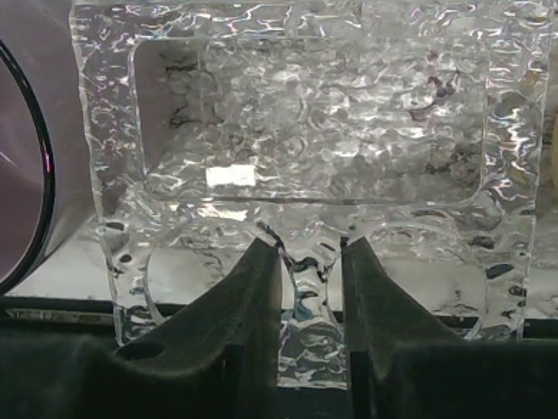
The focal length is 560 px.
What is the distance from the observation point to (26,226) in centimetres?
19.0

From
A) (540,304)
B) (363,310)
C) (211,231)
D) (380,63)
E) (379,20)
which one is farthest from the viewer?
(540,304)

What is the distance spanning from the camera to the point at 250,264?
0.119 meters

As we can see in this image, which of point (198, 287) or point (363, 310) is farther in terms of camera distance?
point (198, 287)

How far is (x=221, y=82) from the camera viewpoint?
8.21 inches

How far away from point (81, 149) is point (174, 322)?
2.65 inches

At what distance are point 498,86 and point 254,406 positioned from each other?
3.10 inches

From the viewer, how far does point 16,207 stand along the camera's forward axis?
8.03 inches

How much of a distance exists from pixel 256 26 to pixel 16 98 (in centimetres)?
13.4

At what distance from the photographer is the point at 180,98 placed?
21.4 centimetres

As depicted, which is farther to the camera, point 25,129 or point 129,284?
point 25,129

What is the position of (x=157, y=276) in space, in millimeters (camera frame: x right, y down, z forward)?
(-50, 27, 242)

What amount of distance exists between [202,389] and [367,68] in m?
0.159

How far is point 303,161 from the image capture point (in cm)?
20.8

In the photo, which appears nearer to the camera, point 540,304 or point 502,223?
point 502,223

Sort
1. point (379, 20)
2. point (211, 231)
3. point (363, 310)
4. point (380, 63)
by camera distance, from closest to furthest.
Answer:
point (363, 310), point (379, 20), point (211, 231), point (380, 63)

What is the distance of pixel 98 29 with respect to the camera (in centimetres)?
12.4

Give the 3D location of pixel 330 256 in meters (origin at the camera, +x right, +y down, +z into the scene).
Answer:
(0.013, 0.011, 0.138)

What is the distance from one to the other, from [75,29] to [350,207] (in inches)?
2.85

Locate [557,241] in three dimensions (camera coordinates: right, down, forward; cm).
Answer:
(10.6, 1.3, 20.4)

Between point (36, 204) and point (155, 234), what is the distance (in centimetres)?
8.8

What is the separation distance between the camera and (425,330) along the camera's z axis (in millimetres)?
82

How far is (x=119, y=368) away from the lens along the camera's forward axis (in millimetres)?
44
